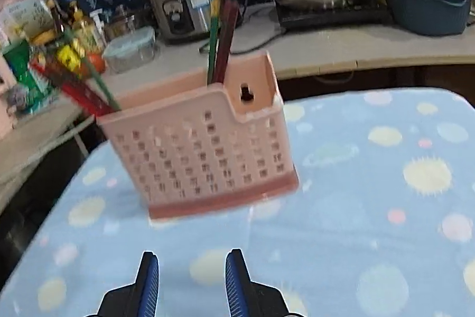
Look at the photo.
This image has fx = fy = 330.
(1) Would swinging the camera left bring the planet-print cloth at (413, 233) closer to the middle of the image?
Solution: no
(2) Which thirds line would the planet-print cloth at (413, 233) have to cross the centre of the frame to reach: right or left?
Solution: left
